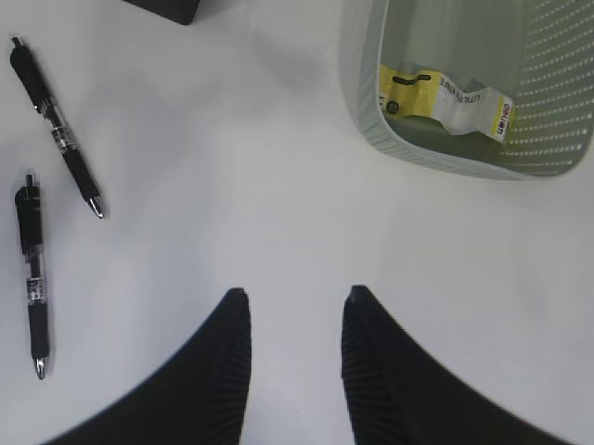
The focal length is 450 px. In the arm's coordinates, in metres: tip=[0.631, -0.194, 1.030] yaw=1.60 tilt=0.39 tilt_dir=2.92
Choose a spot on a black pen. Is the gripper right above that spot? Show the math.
Black pen: at (23, 62)
Spot straight below the gripper: (258, 222)
Error right in the picture ≈ -0.170 m
Error up in the picture ≈ 0.120 m
Picture right, in the arm's axes = (cos(yaw), sin(yaw)) = (cos(1.60), sin(1.60)) = (-0.029, 1.000)
Picture up, in the arm's axes = (-sin(yaw), cos(yaw)) = (-1.000, -0.029)
Move = error right * picture right + error up * picture up = -0.170 * (-0.029, 1.000) + 0.120 * (-1.000, -0.029) = (-0.115, -0.173) m
Target = tip + move = (0.631, -0.194) + (-0.115, -0.173) = (0.516, -0.367) m
Distance to move = sqrt((-0.115)^2 + (-0.173)^2) = 0.208 m
Lined up (within 0.02 m)? 0.208 >= 0.02, so no
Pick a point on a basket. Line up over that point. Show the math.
Basket: at (526, 48)
Spot straight below the gripper: (258, 222)
Error right in the picture ≈ 0.227 m
Error up in the picture ≈ 0.142 m
Picture right, in the arm's axes = (cos(yaw), sin(yaw)) = (cos(1.60), sin(1.60)) = (-0.029, 1.000)
Picture up, in the arm's axes = (-sin(yaw), cos(yaw)) = (-1.000, -0.029)
Move = error right * picture right + error up * picture up = 0.227 * (-0.029, 1.000) + 0.142 * (-1.000, -0.029) = (-0.149, 0.223) m
Target = tip + move = (0.631, -0.194) + (-0.149, 0.223) = (0.482, 0.029) m
Distance to move = sqrt((-0.149)^2 + 0.223^2) = 0.268 m
Lined up already (within 0.02 m)? 0.268 >= 0.02, so no
